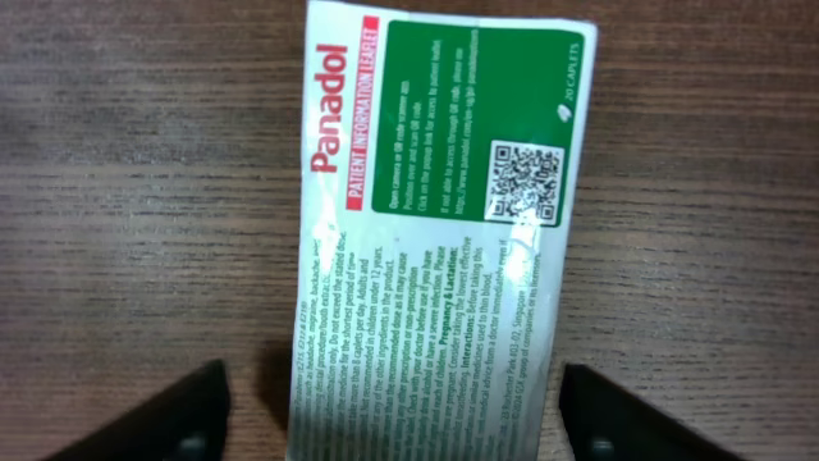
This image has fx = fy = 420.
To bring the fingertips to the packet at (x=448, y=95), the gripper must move 0.8 cm right, 6.2 cm up and 0.3 cm forward.
